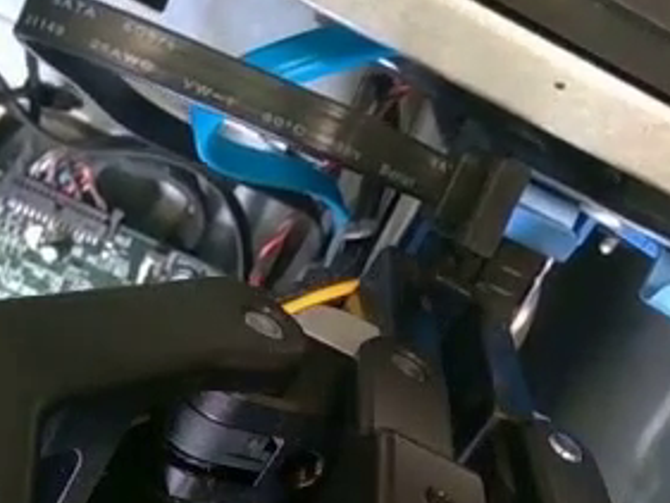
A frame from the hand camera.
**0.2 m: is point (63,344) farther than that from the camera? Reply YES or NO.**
NO

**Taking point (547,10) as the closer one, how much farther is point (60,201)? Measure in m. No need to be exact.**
0.16 m

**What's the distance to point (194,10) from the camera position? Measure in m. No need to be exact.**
0.20 m

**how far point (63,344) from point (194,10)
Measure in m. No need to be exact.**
0.12 m

